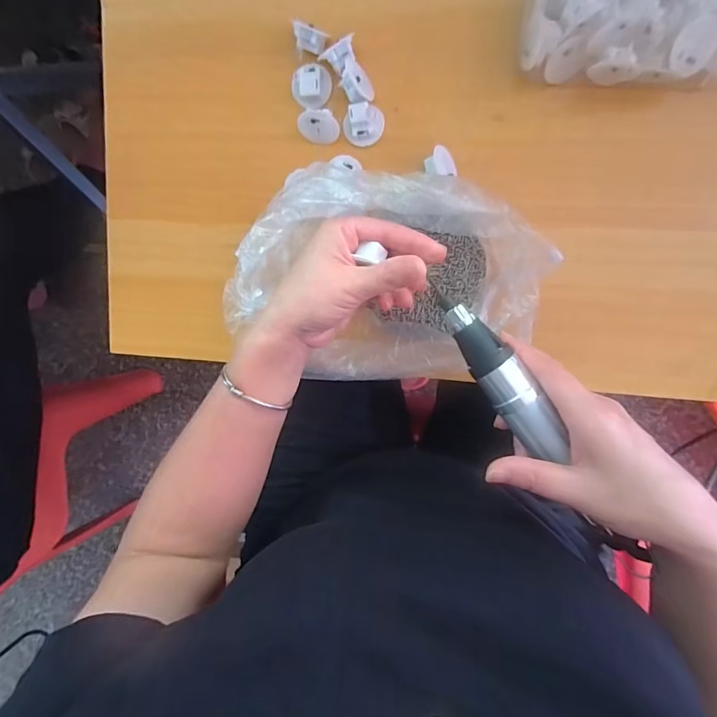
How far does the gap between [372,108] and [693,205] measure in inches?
10.30

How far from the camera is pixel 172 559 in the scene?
313mm

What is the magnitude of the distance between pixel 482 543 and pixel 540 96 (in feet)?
1.103

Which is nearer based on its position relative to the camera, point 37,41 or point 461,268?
point 461,268

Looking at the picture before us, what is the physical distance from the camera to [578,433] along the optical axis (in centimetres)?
25.0

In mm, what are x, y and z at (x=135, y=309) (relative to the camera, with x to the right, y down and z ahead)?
(-209, -46, 406)

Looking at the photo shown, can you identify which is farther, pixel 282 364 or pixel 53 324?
pixel 53 324

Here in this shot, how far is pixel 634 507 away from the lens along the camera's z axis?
0.233 metres

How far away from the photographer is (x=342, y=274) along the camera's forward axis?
27.4 centimetres

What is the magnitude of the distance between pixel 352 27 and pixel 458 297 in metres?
0.241

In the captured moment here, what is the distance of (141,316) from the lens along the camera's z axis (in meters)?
0.409

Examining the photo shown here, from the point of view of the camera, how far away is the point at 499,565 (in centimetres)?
23.3

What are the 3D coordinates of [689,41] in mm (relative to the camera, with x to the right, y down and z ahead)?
(219, -210, 287)

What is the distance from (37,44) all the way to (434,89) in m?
1.004

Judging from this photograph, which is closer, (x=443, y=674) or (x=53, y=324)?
(x=443, y=674)

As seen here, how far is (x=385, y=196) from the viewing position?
0.975ft

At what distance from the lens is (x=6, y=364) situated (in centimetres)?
62.1

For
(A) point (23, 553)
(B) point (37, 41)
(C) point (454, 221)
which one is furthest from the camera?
(B) point (37, 41)

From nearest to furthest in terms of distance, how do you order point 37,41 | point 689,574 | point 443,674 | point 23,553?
point 443,674 → point 689,574 → point 23,553 → point 37,41

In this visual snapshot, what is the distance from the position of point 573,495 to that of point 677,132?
0.958ft

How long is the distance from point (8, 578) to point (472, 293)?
0.833 metres

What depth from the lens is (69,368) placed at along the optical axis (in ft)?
3.342

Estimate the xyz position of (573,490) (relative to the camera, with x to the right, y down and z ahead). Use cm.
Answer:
(12.2, 7.5, 24.6)
